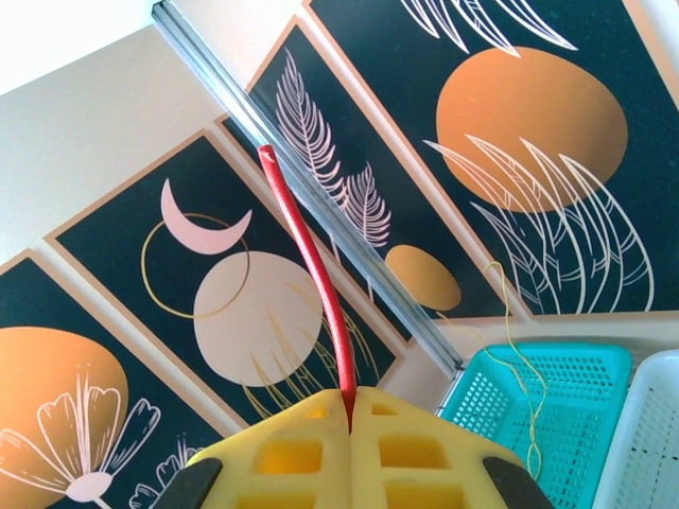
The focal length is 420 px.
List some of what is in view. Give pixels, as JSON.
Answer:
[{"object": "cable", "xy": [310, 255]}]

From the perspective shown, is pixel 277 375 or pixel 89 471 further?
pixel 277 375

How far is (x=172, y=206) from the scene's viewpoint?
2.410ft

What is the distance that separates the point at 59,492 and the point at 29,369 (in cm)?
18.3

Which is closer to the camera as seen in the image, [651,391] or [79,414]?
[651,391]

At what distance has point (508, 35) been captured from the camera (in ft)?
1.467

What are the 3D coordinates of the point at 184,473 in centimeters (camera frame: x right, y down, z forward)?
(-2.3, 3.2, 6.1)

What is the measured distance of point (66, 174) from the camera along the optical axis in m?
0.658

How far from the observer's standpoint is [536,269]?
0.651 m

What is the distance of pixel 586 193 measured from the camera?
1.690 feet

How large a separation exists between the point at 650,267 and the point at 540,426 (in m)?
0.307

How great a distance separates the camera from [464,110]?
54.2 centimetres

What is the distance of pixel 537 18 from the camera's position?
0.420 meters

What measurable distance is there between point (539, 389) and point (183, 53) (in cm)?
87.5

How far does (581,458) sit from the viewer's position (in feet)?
1.941

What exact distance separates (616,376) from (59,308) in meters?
0.798

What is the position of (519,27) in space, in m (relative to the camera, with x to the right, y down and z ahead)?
(0.189, -0.243, 0.435)

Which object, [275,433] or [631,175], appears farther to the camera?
[631,175]
